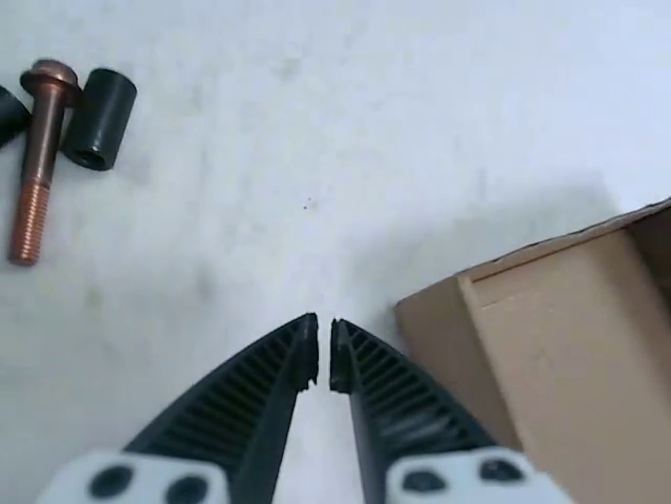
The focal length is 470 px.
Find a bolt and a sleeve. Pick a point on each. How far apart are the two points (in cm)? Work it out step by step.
Bolt: at (41, 158), depth ~ 16.0 cm
Sleeve: at (100, 118), depth ~ 16.7 cm
Difference across the image ~ 2.2 cm
Depth difference = 16.7 - 16.0 = 0.7 cm
Total distance = sqrt(difference across the image**2 + depth difference**2) = sqrt(2.2**2 + 0.7**2) = 2.3 cm
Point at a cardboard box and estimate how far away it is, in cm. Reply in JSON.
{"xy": [566, 348], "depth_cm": 21.1}
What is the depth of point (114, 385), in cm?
15.5
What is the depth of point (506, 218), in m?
0.221
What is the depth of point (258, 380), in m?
0.103
